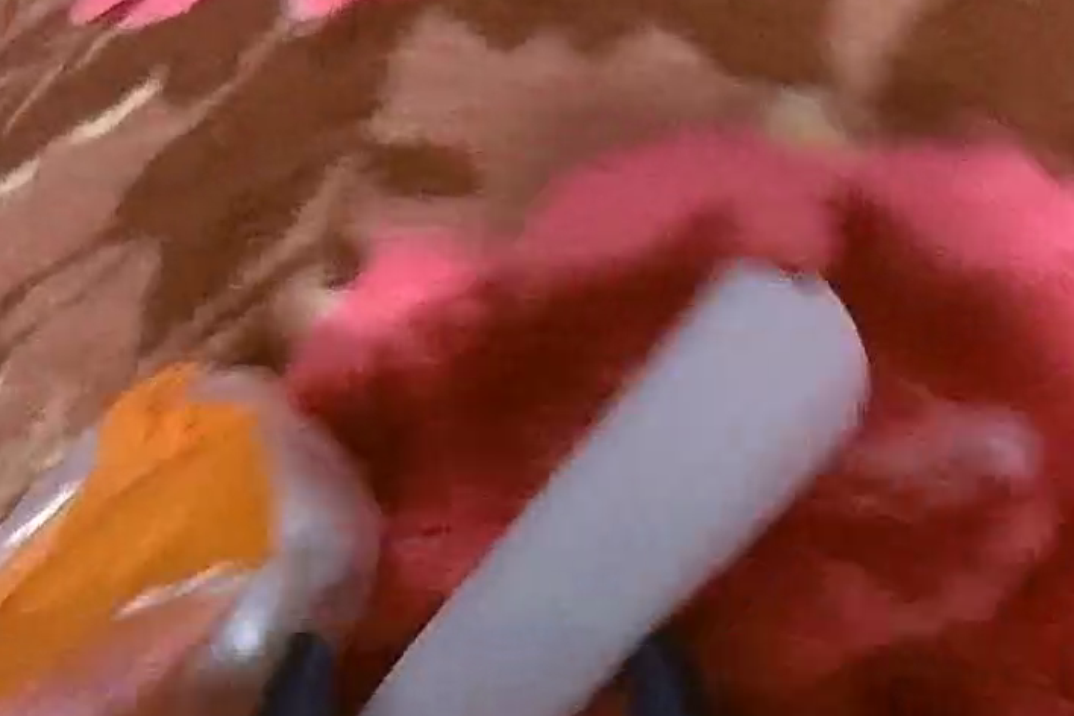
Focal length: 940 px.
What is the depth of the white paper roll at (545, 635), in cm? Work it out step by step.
Actual size ≈ 2.2 cm
Edge pixels: (471, 574), (603, 684)
Apparent size = √((603 − 471)² + (684 − 574)²) = 172 px
Depth = focal length × actual size ÷ apparent size = 940 × 2.2 ÷ 172 = 12.0 cm
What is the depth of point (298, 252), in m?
0.191
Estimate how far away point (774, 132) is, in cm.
16.0
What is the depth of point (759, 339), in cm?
11.5
